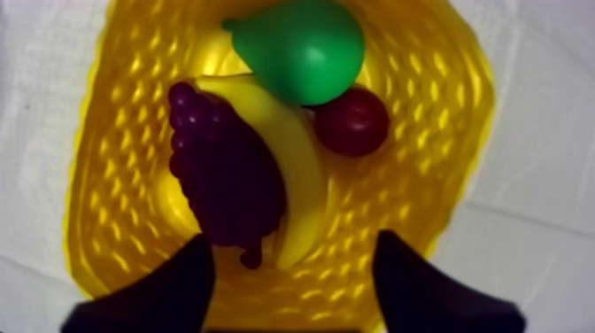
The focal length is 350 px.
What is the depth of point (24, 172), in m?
0.21
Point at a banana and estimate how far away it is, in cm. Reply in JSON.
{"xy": [283, 159], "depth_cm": 20.4}
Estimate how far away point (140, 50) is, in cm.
14.2
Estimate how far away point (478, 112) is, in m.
0.15
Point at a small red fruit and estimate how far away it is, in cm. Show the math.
Pixel: (353, 120)
Edges: (320, 141), (385, 108)
Span in the image = sqrt((385 - 320)^2 + (141 - 108)^2) = 73 px
Physical span ≈ 4.5 cm
Distance = focal length * physical span / span in the image = 350 * 4.5 / 73 = 21.6 cm
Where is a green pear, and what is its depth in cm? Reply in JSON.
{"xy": [305, 50], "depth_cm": 16.6}
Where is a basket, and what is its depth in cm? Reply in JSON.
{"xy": [426, 177], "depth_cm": 18.5}
